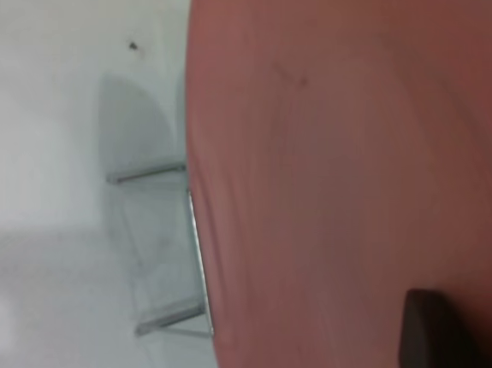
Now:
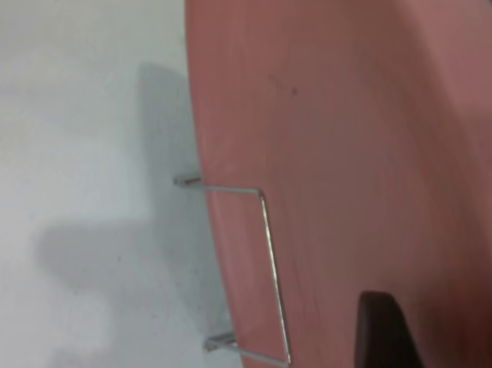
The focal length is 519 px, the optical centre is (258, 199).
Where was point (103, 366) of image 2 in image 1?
[42, 338]
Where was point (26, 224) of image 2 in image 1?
out of view
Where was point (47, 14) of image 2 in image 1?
[0, 7]
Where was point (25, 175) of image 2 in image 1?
out of view
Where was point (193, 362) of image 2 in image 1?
[128, 336]
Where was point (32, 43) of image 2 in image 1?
out of view
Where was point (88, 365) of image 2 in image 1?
[28, 336]
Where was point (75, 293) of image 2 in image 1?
[17, 269]
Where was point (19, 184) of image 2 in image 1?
out of view
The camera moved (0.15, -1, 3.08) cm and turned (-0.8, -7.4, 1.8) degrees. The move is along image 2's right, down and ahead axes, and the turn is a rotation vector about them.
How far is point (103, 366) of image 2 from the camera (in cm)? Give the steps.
In image 1: (42, 338)
Lens distortion: small
Without the rotation = (42, 338) rotated by (0.8, 7.4, -1.8) degrees = (122, 330)
Disparity in y = 330 - 366 = -36 px
Pixels from centre = 330 - 199 = 131 px
Depth = (focal length * move down - pixels from centre * move ahead) / disparity = (519 * (-1) - 131 * 3.08) / (-36) = (-519 - 403.48) / (-36) = -922.48 / (-36) = 25.6 cm
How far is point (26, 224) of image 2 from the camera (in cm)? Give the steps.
In image 1: out of view, so can't triangulate
Estimated depth ≈ 24.6 cm
